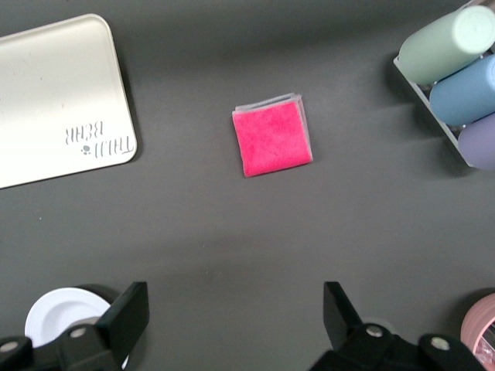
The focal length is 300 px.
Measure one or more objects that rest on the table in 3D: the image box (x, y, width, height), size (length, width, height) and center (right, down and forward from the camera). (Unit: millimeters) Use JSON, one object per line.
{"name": "pink folded cloth", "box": [233, 94, 79, 83], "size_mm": [120, 119, 19], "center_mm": [43, -86, 515]}

